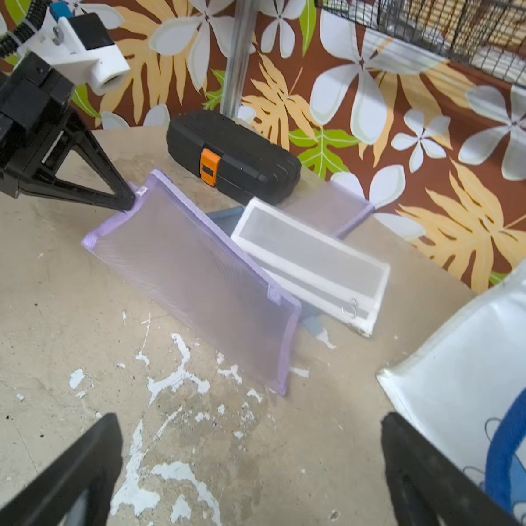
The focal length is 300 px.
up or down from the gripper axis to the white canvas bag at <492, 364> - down
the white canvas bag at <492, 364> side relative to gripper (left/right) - right
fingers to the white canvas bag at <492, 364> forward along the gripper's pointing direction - 0.123 m
